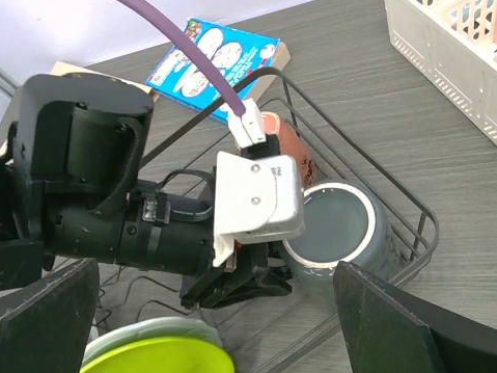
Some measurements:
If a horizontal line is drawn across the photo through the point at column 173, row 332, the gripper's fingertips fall above it.
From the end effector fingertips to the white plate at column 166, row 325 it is 0.183 m.
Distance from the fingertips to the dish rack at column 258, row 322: 0.277 m.
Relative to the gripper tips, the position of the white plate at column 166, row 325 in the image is lower.
